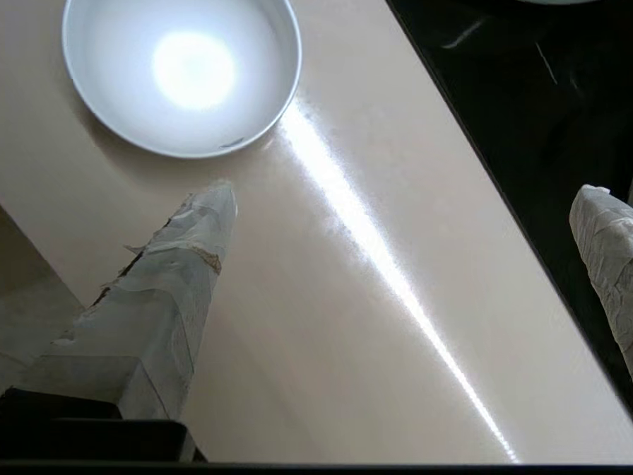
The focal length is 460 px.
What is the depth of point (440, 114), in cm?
33.8
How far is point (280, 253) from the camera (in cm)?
31.2
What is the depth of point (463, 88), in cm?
34.1
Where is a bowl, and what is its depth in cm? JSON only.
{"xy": [183, 34], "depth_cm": 28.1}
